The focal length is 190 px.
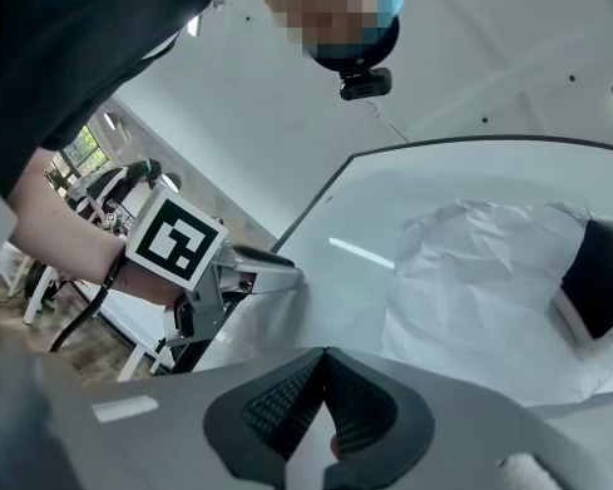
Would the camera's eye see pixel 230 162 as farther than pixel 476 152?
Yes

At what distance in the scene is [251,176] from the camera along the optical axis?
286.9cm

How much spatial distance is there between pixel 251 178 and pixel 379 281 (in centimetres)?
304.1

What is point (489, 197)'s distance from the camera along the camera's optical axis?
0.587 ft

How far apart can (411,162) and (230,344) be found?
1.519 ft

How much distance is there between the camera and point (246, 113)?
2689mm

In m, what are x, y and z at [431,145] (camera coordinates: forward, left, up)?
(0.341, -0.272, 0.225)

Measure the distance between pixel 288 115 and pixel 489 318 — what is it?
3.231 metres

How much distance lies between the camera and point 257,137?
2.811 m

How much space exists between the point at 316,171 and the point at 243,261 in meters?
3.122

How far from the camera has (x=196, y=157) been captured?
2522 millimetres

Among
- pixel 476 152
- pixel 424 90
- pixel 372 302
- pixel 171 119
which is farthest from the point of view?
pixel 171 119

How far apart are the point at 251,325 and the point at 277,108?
3.207 m

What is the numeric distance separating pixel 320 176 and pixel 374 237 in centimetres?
305.6

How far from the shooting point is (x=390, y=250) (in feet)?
0.717

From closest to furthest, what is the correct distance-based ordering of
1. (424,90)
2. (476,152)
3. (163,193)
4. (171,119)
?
(163,193)
(476,152)
(424,90)
(171,119)

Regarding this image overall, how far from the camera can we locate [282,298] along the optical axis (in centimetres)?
26.5

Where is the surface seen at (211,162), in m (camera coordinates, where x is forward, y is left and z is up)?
(2.623, 1.446, 1.244)

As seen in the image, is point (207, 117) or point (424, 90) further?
point (207, 117)

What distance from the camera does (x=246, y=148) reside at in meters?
2.796

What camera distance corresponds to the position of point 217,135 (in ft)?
8.648

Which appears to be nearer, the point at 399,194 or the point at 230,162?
the point at 399,194

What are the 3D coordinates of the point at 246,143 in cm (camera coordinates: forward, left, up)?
(278.5, 97.2, 160.6)
